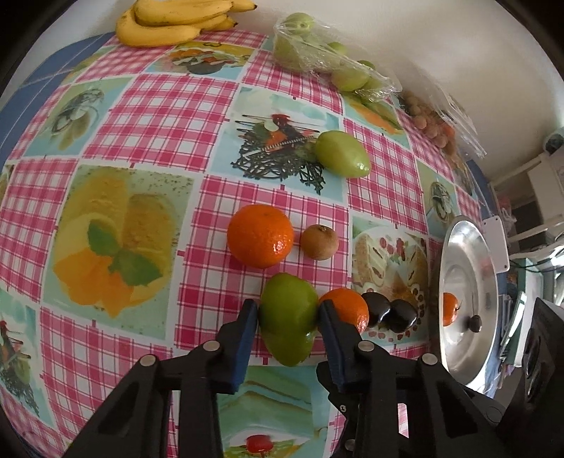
Input: The green fruit at x=339, y=152 or the tangerine at x=259, y=231: which one is nearer the camera?
Output: Going with the tangerine.
Input: How far into the scene is the small brown fruit at x=318, y=240, counting from the camera? Measure in cm.
Output: That's 14.3 centimeters.
Input: Tell me the width of the small brown fruit at x=318, y=240 in the real world. Measure in cm.
Output: About 2.7 centimeters, judging by the image.
